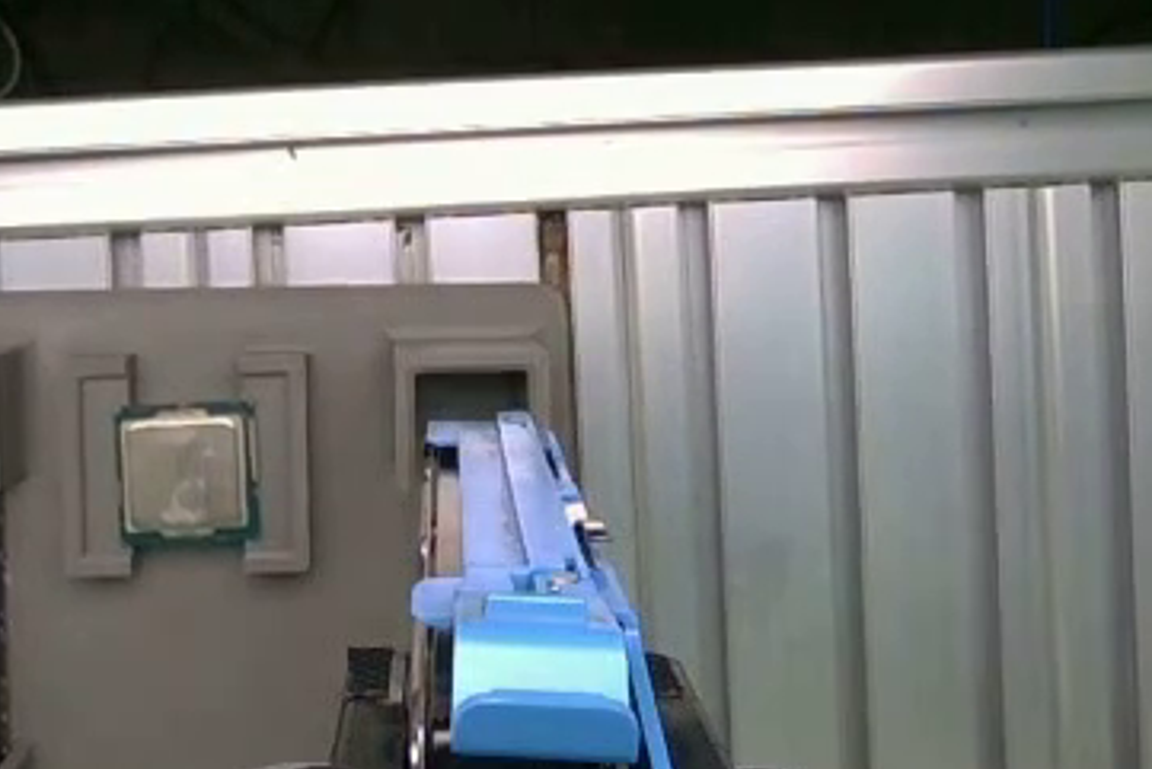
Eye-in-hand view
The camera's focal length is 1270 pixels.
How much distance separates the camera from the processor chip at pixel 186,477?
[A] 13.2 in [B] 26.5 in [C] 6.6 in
[A] 13.2 in
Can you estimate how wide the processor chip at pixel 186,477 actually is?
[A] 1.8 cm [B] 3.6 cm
[B] 3.6 cm
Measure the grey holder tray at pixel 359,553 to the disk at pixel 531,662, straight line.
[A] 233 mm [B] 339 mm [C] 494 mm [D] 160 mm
[A] 233 mm
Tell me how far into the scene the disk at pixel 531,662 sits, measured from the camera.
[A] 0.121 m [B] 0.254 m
[A] 0.121 m
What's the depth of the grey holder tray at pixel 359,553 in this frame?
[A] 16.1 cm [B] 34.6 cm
[B] 34.6 cm
